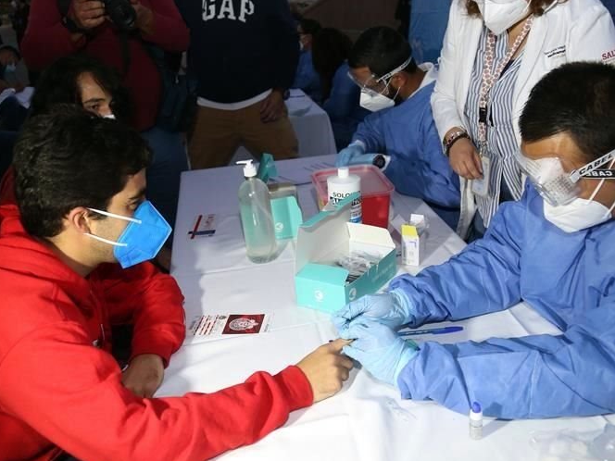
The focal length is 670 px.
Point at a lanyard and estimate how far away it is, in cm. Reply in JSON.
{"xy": [495, 75], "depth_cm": 184.6}
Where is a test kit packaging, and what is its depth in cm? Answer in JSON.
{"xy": [334, 248], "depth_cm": 154.5}
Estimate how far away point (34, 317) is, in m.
1.099
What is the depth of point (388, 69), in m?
2.170
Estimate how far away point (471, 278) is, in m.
1.403
